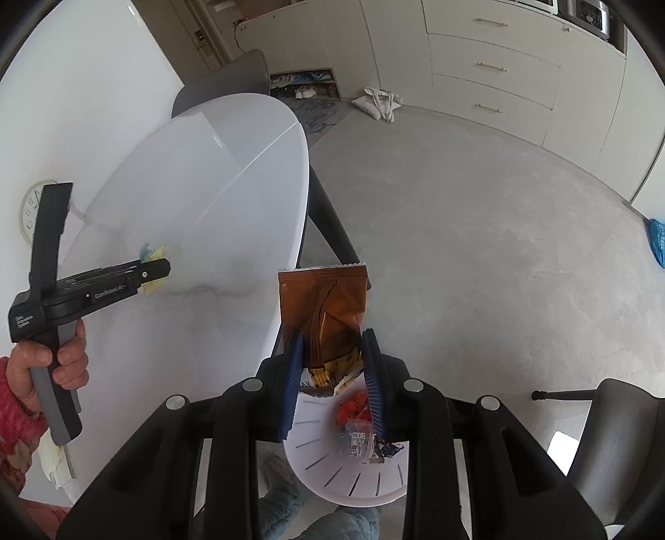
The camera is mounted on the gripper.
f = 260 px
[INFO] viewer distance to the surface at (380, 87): 1468 mm
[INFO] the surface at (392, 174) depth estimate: 1236 mm
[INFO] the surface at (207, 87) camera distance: 645 mm
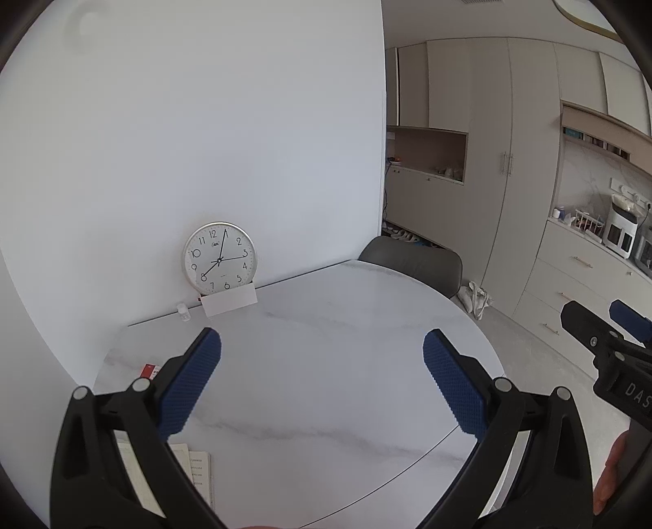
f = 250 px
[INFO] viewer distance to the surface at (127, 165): 530 mm
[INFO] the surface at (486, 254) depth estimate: 1762 mm
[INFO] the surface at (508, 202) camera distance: 1454 mm
